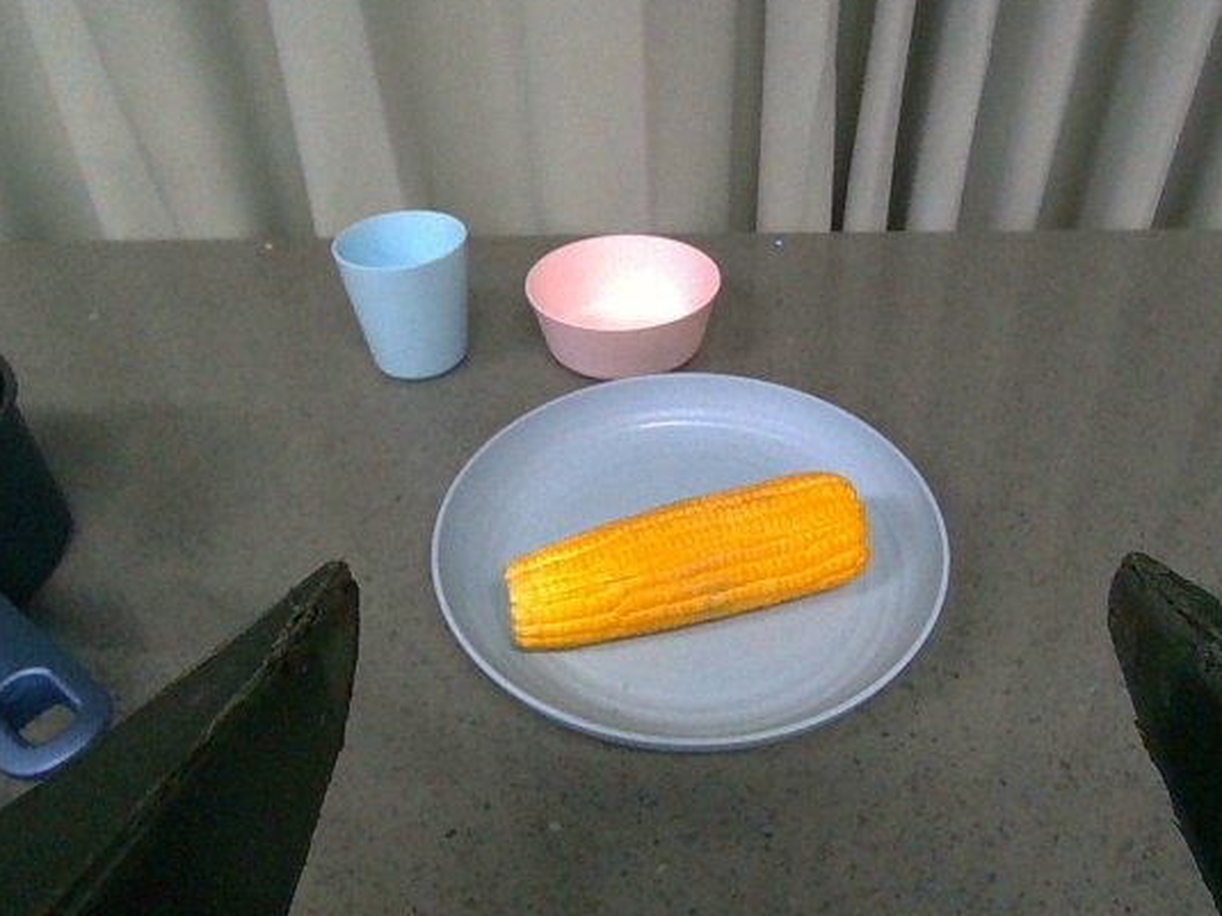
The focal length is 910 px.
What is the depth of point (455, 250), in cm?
51.6
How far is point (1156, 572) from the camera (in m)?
0.093
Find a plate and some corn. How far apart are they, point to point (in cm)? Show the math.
Plate: pixel (613, 448), depth ~ 47.9 cm
Corn: pixel (743, 549), depth ~ 36.8 cm
Gap in the image plane ~ 6.6 cm
Depth gap = 47.9 - 36.8 = 11.1 cm
Total distance = sqrt(gap in the image plane**2 + depth gap**2) = sqrt(6.6**2 + 11.1**2) = 12.9 cm
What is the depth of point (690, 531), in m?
0.369
